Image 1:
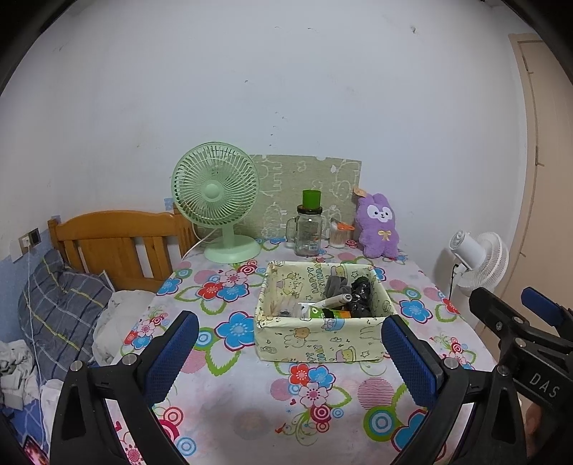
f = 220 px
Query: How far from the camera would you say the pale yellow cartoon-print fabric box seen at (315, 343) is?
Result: 287mm
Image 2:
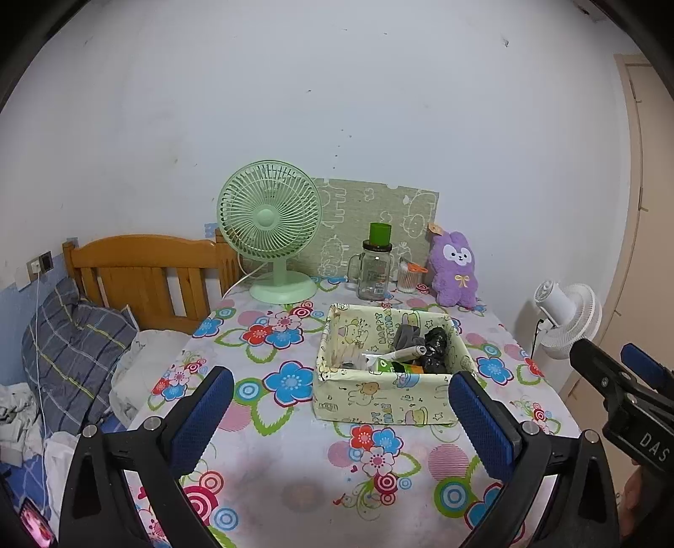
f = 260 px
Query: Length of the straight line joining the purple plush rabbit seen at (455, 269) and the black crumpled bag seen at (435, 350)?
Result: 360mm
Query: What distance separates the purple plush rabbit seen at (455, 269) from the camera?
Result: 640mm
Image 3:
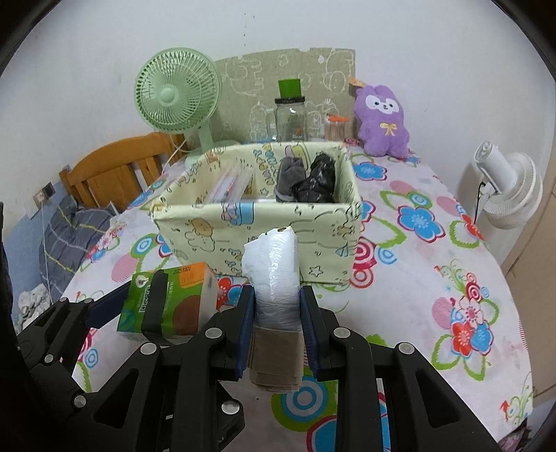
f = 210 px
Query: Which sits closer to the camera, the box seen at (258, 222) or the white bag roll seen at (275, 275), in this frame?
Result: the white bag roll
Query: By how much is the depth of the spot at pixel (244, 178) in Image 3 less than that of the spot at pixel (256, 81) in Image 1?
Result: 272mm
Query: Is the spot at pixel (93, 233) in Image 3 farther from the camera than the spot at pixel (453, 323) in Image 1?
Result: yep
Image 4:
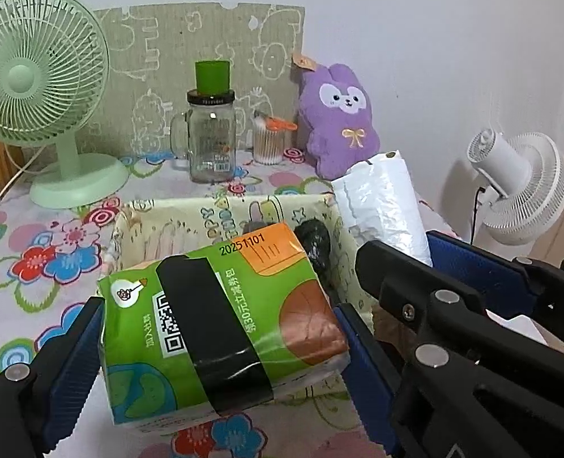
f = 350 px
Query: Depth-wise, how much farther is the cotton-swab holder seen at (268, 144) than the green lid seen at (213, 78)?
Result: 137mm
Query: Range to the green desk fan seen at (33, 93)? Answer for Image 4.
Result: 311mm
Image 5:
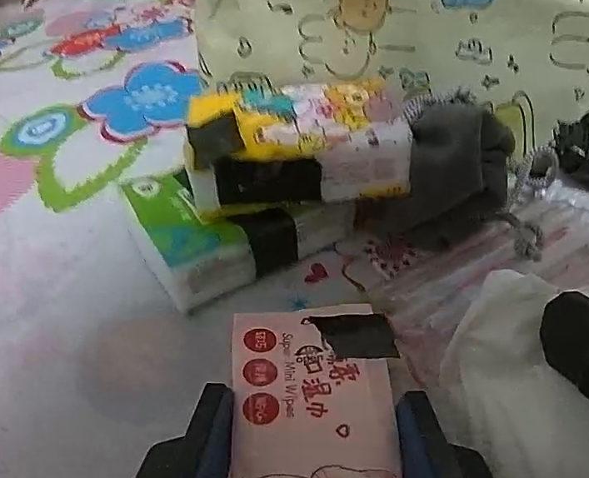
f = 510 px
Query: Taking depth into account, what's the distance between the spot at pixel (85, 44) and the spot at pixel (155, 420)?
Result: 339mm
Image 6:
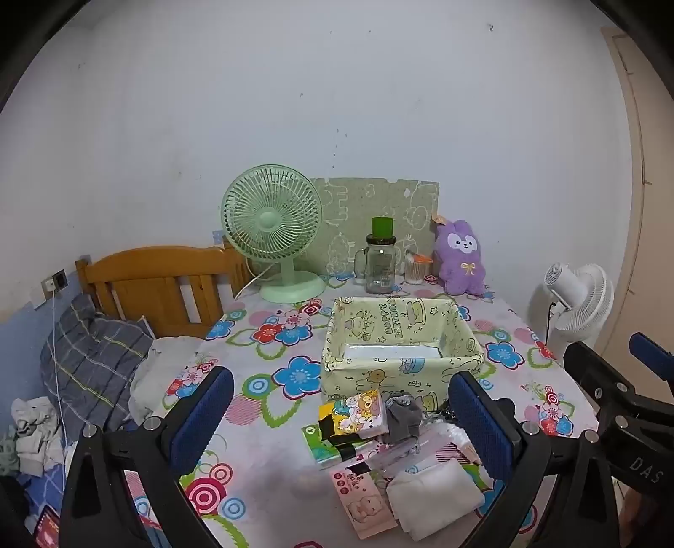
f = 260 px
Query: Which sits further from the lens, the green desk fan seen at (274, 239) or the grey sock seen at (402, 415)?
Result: the green desk fan
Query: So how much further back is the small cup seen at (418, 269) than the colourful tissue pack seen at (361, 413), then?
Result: 429mm
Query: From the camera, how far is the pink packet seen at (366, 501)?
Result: 201mm
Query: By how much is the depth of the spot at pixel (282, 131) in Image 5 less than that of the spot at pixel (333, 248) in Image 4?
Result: 142mm
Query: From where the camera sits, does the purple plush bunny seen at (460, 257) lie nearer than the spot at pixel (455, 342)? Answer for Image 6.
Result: nope
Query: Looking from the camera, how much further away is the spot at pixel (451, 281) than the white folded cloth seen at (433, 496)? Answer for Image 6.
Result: 450mm
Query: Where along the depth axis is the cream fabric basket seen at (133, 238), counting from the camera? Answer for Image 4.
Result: 285mm
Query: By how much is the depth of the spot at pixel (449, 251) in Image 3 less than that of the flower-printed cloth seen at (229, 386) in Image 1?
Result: 46mm
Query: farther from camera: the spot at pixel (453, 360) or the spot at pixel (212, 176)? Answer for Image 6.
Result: the spot at pixel (212, 176)
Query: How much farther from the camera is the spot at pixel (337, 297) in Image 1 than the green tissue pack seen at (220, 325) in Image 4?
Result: 232mm
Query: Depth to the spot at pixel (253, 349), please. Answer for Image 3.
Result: 106mm
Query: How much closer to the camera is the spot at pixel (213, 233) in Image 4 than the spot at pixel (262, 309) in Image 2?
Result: 258mm
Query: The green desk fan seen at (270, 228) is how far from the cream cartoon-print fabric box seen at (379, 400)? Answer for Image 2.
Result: 371mm
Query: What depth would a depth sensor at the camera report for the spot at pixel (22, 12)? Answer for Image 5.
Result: 471mm
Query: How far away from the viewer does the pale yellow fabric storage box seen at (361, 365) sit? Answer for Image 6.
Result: 276mm
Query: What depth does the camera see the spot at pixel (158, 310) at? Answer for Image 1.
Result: 399mm
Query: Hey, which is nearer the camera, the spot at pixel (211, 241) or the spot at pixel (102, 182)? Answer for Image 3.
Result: the spot at pixel (211, 241)
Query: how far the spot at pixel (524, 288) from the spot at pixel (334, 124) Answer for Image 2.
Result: 858mm
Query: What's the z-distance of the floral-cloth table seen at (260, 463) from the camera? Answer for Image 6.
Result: 251mm
